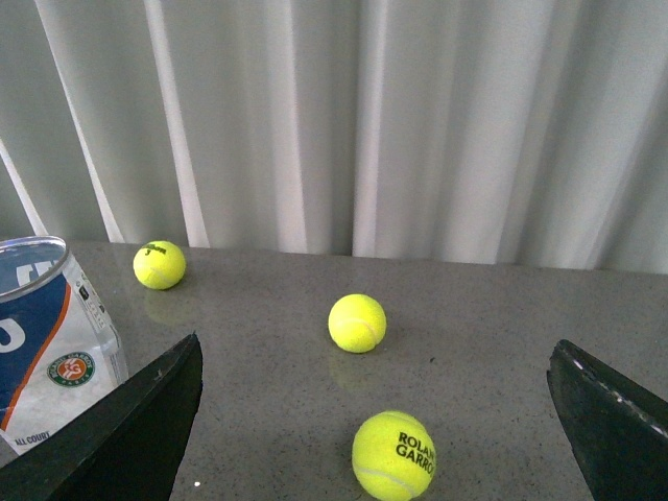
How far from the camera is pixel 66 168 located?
680 mm

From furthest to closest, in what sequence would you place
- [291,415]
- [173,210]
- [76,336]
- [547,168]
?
[173,210]
[547,168]
[291,415]
[76,336]

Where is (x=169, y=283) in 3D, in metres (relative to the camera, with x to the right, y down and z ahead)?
(-0.237, 0.040, 0.595)

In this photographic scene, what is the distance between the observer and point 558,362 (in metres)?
0.096

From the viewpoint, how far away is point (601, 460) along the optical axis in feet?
0.270

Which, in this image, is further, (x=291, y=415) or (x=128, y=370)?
(x=128, y=370)

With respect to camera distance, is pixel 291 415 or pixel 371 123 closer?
pixel 291 415

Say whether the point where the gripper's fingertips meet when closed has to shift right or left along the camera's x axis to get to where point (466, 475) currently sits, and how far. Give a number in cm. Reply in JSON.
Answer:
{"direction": "right", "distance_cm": 10.8}

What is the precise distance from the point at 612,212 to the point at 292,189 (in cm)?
49.1

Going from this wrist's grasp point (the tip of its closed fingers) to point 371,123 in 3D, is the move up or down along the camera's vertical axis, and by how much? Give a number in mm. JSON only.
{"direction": "up", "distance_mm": 204}

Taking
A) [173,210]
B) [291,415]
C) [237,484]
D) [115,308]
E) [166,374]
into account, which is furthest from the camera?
[173,210]

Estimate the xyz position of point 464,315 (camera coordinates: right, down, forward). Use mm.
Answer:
(177, 82, 563)

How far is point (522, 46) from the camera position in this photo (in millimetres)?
504

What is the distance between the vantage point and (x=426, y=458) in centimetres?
32.5

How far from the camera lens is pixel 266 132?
0.617m

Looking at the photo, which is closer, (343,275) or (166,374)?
(166,374)

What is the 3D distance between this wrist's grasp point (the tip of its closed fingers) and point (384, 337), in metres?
0.432

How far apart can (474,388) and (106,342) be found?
1.189 ft

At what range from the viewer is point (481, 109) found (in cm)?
56.4

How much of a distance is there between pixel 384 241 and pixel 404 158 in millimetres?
142

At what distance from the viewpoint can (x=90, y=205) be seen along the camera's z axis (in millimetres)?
713

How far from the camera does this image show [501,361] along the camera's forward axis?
1.603 feet

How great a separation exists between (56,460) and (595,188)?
699mm

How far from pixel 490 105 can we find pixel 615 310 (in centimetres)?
33.4

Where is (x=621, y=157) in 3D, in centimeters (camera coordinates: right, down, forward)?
(39.7, -13.6, 56.9)

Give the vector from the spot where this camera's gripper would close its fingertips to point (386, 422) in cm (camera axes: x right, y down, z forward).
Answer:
(3.5, 11.4, 24.0)

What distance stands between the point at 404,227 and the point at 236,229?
28.7 centimetres
